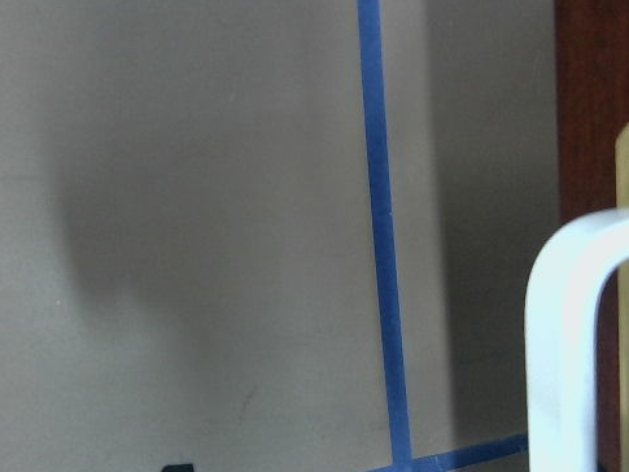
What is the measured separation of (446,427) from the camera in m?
0.289

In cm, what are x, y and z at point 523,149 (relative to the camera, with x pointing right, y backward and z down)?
(9.9, -28.6, -4.1)

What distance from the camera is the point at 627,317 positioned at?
13.1cm

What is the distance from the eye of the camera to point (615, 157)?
13.4 cm

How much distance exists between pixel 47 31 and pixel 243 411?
0.170 m

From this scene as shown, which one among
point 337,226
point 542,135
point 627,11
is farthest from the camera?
point 542,135

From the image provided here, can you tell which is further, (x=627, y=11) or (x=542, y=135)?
(x=542, y=135)

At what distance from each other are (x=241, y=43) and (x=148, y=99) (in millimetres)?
44

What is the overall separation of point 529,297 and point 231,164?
161 mm

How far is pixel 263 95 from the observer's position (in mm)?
251

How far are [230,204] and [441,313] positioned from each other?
0.112 meters

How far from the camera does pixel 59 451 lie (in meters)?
0.242

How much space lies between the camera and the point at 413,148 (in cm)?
27.1

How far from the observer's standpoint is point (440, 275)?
281 millimetres

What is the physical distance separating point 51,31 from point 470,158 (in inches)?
7.14

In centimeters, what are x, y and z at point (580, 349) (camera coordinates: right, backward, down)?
(4.7, -10.6, 2.0)

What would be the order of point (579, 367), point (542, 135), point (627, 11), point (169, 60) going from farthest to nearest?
point (542, 135) → point (169, 60) → point (627, 11) → point (579, 367)

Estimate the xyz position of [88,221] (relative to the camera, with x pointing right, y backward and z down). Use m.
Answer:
(-0.088, -0.237, -0.006)

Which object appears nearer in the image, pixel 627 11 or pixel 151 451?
pixel 627 11

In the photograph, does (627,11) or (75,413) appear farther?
(75,413)

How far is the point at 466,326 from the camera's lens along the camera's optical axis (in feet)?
0.941

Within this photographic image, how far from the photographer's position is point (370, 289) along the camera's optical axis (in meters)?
0.272
